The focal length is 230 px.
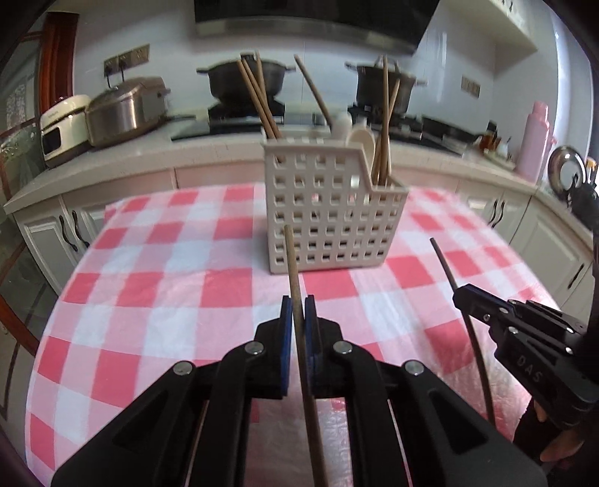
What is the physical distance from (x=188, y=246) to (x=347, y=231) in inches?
8.33

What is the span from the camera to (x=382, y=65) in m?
0.578

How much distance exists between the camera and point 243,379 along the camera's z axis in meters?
0.062

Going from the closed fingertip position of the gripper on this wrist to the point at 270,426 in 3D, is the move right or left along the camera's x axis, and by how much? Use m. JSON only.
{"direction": "left", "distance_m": 0.021}

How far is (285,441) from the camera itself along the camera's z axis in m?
0.125

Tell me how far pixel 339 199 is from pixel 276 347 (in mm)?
161

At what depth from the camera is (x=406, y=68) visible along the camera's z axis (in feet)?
2.557

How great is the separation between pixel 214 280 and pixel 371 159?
0.217 meters

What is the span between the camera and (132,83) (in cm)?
43.6

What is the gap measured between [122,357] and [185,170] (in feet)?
1.220

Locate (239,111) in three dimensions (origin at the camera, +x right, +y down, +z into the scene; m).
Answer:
(-0.166, -0.377, 0.550)

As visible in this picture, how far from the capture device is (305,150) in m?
0.177

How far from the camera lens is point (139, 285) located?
23.1cm

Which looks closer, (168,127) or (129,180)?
(129,180)

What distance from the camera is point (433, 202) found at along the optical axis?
0.463 metres

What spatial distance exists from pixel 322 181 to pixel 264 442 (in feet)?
0.720

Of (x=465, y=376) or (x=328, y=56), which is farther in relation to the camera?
(x=328, y=56)

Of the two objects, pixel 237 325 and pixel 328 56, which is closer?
pixel 237 325

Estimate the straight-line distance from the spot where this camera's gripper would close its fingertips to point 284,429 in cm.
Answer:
10.2

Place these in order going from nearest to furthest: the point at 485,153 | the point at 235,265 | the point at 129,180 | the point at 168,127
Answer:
the point at 235,265, the point at 129,180, the point at 168,127, the point at 485,153

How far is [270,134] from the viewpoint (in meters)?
0.218

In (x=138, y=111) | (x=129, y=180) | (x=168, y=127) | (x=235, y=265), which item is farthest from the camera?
(x=168, y=127)

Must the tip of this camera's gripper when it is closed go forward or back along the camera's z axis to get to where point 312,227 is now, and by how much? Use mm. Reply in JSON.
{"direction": "forward", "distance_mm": 97}

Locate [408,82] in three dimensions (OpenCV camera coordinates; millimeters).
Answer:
(350, -523, 538)

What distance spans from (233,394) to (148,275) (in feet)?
0.837

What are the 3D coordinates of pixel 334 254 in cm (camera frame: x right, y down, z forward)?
(4.0, 0.9, 25.4)

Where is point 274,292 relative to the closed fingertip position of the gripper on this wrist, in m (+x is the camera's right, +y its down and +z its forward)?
(-0.026, 0.014, 0.112)
